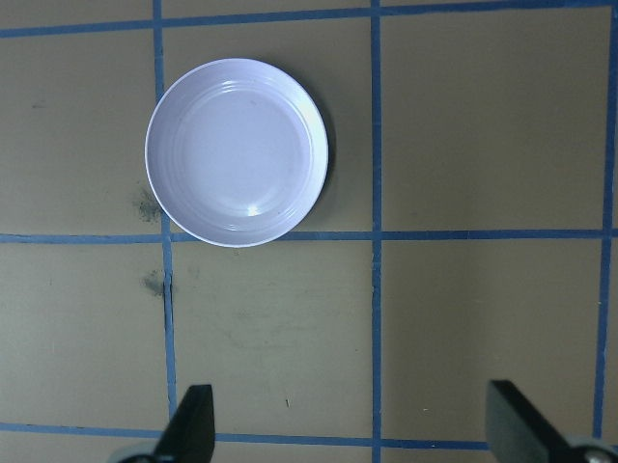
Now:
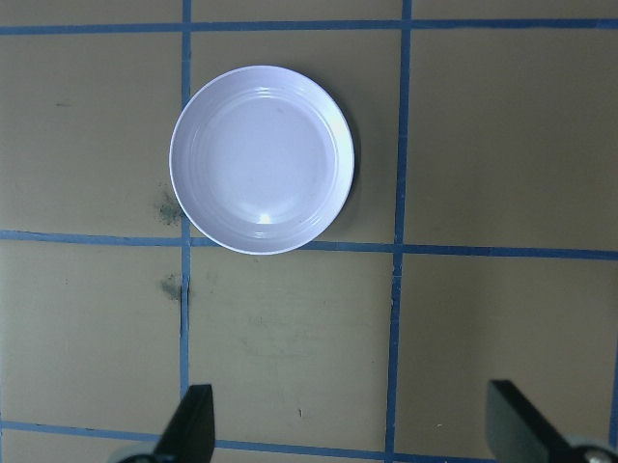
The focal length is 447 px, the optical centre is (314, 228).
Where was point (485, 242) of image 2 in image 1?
[462, 226]
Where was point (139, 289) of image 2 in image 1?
[122, 287]
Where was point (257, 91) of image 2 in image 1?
[229, 84]
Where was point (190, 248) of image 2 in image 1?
[171, 244]
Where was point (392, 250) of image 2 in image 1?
[371, 237]
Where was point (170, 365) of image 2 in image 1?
[156, 360]
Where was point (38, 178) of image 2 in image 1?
[17, 181]
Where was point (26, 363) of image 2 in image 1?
[15, 364]
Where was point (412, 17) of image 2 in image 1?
[381, 4]
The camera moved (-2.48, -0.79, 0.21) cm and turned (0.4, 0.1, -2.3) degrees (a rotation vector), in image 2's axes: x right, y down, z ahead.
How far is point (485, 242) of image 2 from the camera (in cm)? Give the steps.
In image 1: (462, 226)
Lens distortion: small
Without the rotation = (462, 226) rotated by (-0.4, -0.1, 2.3) degrees = (461, 235)
Parallax in x = 461 − 485 = -24 px
Pixels from centre = 461 − 314 = 147 px
Depth = (focal length × move right − pixels from centre × move ahead) / parallax = (447 × (-2.48) − 147 × 0.21) / (-24) = (-1108.56 − 30.87) / (-24) = -1139.43 / (-24) = 47.5 cm
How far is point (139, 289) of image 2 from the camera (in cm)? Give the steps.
In image 1: (122, 287)
Lens distortion: small
Without the rotation = (122, 287) rotated by (-0.4, -0.1, 2.3) degrees = (119, 282)
Parallax in x = 119 − 139 = -20 px
Pixels from centre = 119 − 314 = -195 px
Depth = (focal length × move right − pixels from centre × move ahead) / parallax = (447 × (-2.48) − (-195) × 0.21) / (-20) = (-1108.56 − (-40.95)) / (-20) = -1067.61 / (-20) = 53.4 cm
